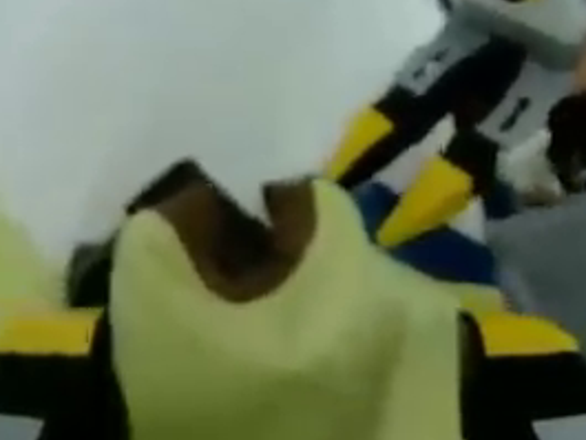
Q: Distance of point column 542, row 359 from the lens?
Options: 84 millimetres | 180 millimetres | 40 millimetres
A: 84 millimetres
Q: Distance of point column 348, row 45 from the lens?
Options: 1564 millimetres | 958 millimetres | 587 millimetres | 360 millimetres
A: 360 millimetres
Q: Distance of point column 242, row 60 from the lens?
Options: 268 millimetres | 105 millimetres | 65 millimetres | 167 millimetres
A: 268 millimetres
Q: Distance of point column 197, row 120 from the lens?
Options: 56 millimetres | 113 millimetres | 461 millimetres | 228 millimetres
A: 228 millimetres
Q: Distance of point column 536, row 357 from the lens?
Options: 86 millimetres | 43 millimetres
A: 86 millimetres
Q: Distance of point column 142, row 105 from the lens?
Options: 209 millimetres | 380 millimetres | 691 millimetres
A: 209 millimetres
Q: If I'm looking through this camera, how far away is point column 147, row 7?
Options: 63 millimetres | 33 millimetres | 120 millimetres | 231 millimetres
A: 231 millimetres
